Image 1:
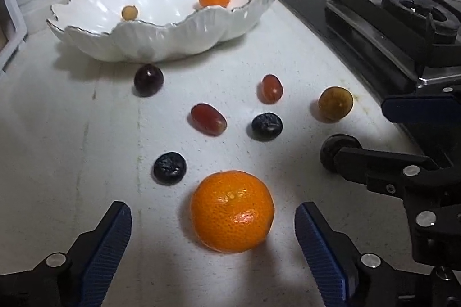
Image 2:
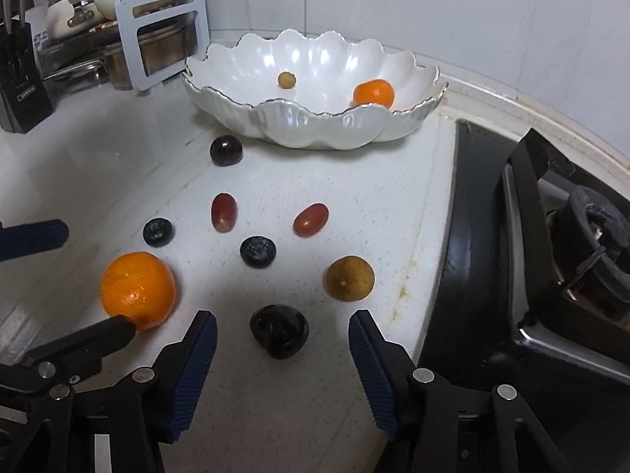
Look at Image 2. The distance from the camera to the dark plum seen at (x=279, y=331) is 141 millimetres.
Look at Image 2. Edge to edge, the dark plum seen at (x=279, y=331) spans 26 millimetres.
